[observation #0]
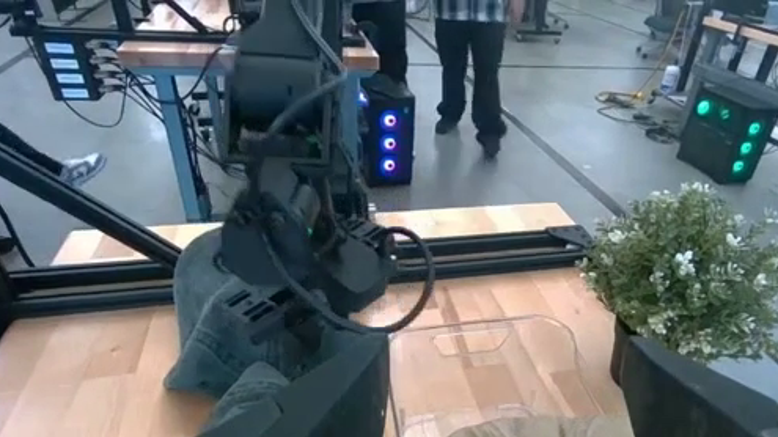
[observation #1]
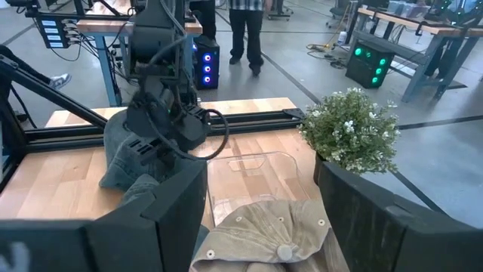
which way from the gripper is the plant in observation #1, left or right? Right
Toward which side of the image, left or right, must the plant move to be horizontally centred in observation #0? Left
